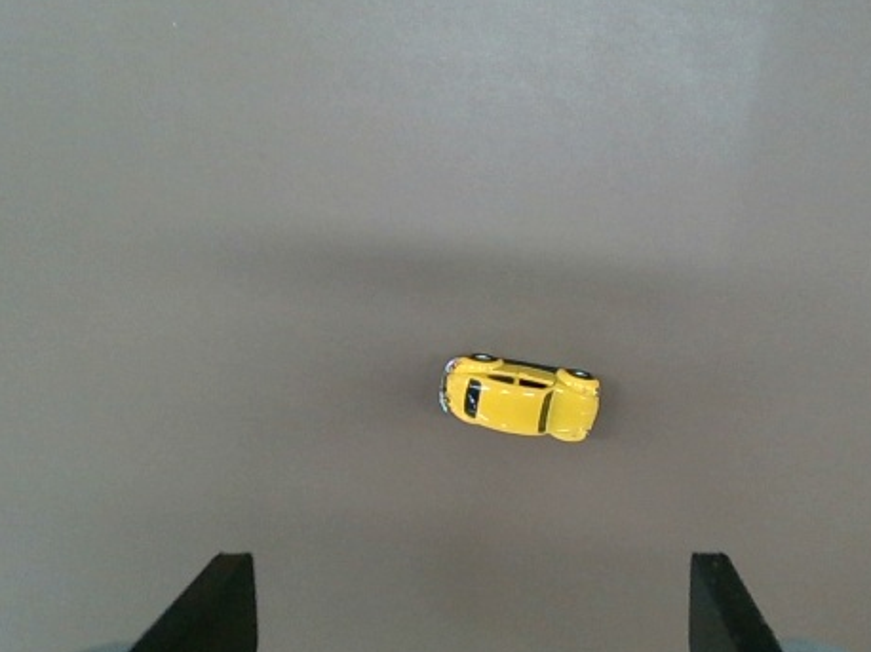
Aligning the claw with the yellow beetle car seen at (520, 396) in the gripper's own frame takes 1 centimetre right and 4 centimetres down.
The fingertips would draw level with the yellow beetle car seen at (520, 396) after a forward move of 32 centimetres.
